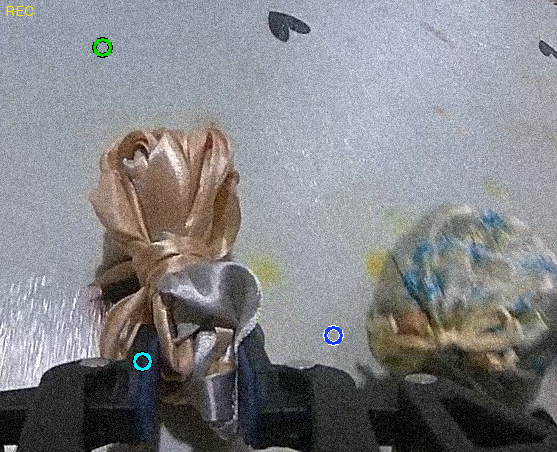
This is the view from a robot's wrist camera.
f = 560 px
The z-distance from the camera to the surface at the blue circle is 21 cm.
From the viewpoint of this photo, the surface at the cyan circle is 12 cm away.
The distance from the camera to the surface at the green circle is 26 cm.
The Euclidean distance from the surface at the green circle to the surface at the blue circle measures 18 cm.
